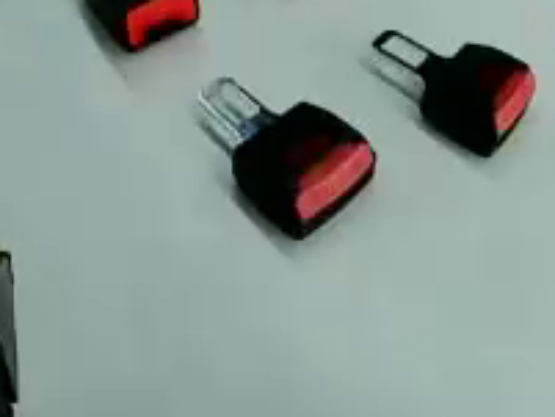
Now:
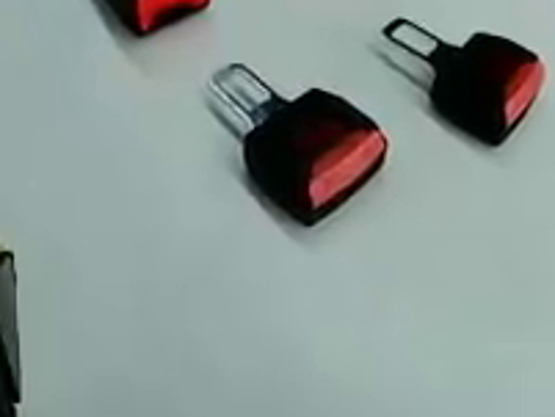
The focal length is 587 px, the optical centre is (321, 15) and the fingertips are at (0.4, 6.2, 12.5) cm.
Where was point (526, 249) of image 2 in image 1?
[516, 261]
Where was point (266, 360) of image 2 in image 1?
[256, 372]
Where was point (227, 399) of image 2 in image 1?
[217, 410]
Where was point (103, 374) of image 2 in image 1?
[99, 380]
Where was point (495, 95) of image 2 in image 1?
[485, 106]
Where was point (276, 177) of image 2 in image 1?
[265, 191]
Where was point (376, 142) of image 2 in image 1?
[365, 155]
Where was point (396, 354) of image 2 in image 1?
[385, 366]
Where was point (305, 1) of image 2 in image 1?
[294, 14]
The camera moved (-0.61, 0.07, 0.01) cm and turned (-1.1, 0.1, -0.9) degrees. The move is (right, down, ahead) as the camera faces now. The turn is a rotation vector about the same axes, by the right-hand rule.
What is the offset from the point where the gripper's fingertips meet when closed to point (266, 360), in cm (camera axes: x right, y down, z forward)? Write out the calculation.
In image 1: (256, 372)
Lens distortion: too large to triangulate
Estimated depth ≈ 19.2 cm
Right of the camera ≈ -2.1 cm
Down from the camera ≈ 12.9 cm
From the fingertips = (right, down, depth) - fingertips = (-2.1, 12.9, 19.2) - (0.4, 6.2, 12.5) = (-2.5, 6.7, 6.7) cm
Between the fingers? no
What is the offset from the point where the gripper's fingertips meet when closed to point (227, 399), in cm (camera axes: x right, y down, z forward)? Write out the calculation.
In image 1: (217, 410)
Lens distortion: too large to triangulate
Estimated depth ≈ 17.8 cm
Right of the camera ≈ -3.4 cm
Down from the camera ≈ 13.9 cm
From the fingertips = (right, down, depth) - fingertips = (-3.4, 13.9, 17.8) - (0.4, 6.2, 12.5) = (-3.8, 7.7, 5.3) cm
Between the fingers? no
